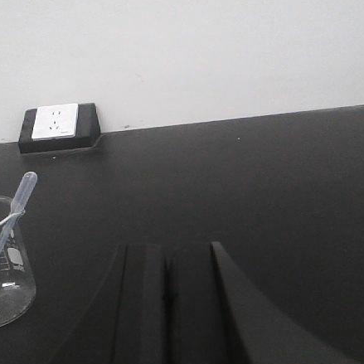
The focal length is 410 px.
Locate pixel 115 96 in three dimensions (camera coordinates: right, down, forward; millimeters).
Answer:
(-137, -178, 841)

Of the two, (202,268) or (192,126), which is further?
(192,126)

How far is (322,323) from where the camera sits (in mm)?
328

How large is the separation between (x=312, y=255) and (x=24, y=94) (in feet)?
2.213

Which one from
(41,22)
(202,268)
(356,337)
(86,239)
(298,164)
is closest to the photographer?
(202,268)

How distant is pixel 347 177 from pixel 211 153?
0.724ft

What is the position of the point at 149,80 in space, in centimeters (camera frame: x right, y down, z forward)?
(-6.6, -20.7, 82.7)

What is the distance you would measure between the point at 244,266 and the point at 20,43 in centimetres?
65.3

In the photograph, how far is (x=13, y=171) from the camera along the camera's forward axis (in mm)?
710

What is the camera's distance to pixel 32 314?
1.201 feet

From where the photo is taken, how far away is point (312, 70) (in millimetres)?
819

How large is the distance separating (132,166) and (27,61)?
341 millimetres

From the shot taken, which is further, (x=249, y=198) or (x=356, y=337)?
(x=249, y=198)

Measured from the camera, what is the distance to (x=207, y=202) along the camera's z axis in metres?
0.531

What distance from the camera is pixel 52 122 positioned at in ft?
2.647

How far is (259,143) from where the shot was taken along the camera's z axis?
704mm

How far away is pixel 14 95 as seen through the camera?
0.838 m
